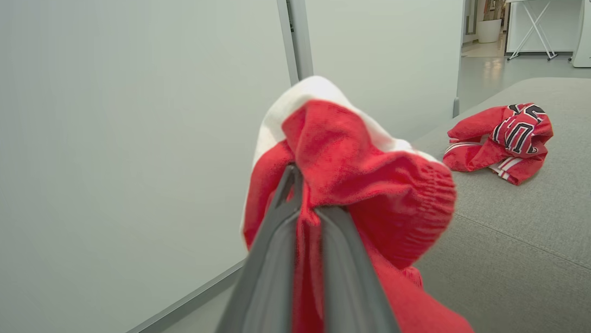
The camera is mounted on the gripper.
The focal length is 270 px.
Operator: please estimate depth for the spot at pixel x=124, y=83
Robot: 0.467m
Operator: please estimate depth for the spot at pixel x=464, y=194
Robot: 0.443m
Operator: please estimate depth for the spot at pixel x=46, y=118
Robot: 0.415m
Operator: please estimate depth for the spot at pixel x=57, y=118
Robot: 0.424m
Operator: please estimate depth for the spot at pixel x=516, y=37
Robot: 2.866m
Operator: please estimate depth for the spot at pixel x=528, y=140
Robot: 0.389m
